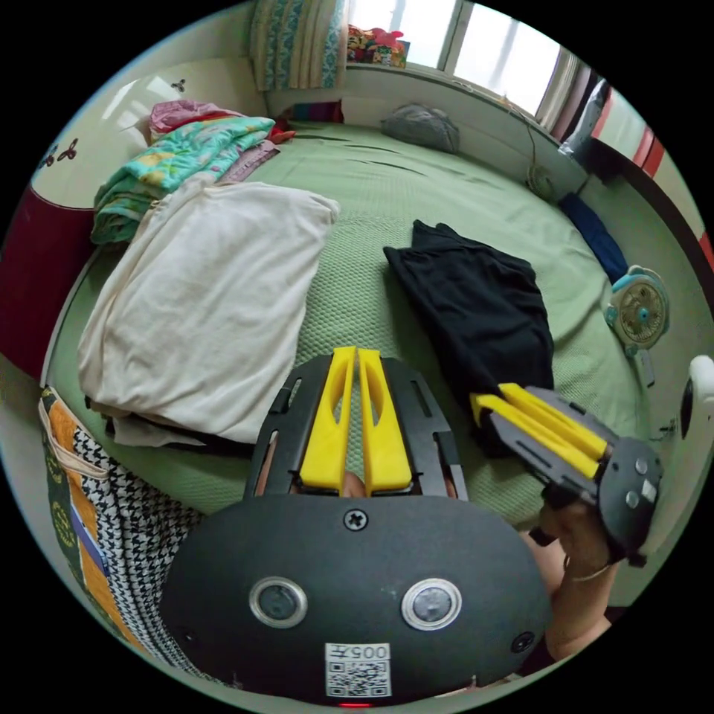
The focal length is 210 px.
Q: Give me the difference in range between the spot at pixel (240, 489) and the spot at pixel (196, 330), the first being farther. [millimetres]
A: 28
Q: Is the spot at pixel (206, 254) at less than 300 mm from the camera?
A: yes
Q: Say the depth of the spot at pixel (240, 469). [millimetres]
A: 182
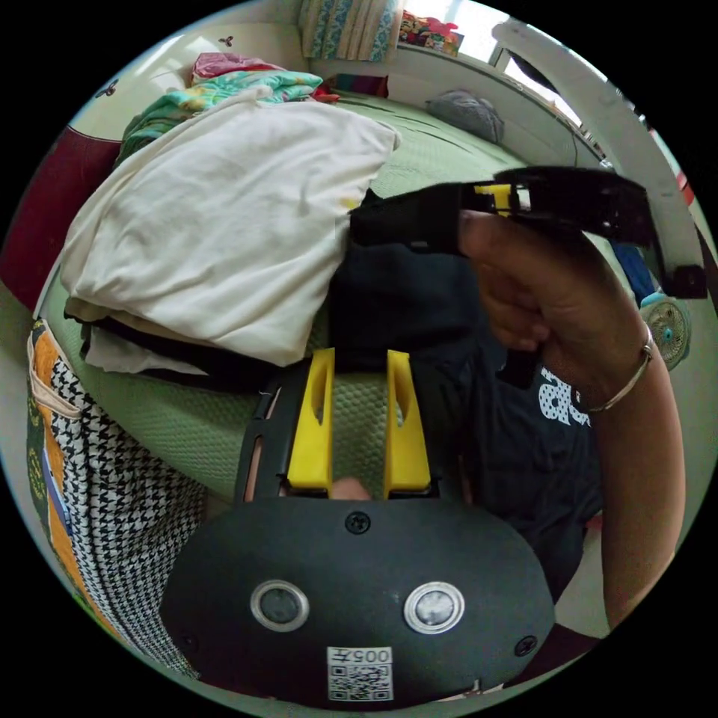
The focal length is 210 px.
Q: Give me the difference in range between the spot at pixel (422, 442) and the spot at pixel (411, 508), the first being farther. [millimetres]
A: 25
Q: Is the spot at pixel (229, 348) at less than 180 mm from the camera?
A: yes
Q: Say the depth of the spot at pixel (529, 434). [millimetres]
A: 164
